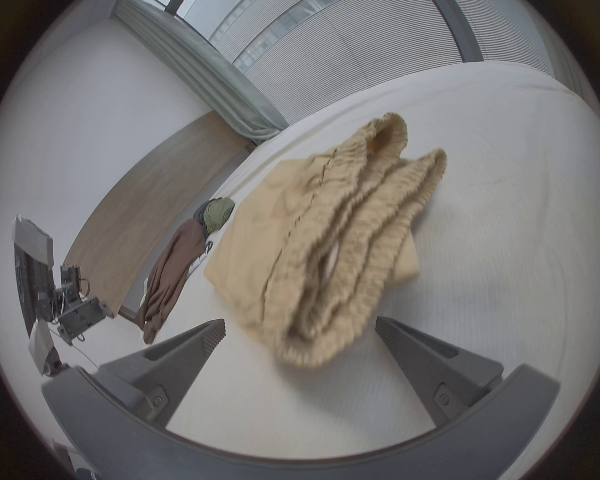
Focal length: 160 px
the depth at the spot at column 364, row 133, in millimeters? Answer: 83 millimeters.
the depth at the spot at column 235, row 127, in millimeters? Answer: 987 millimeters.
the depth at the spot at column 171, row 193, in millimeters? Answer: 749 millimeters.
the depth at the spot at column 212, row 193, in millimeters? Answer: 929 millimeters.
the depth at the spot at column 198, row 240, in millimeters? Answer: 382 millimeters.
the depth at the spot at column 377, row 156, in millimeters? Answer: 90 millimeters.
